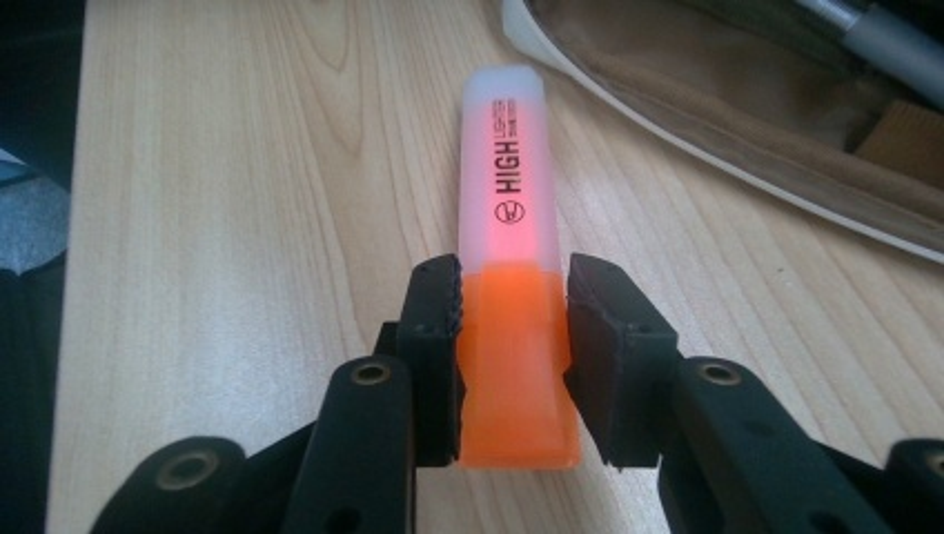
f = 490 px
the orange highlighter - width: 1.8cm
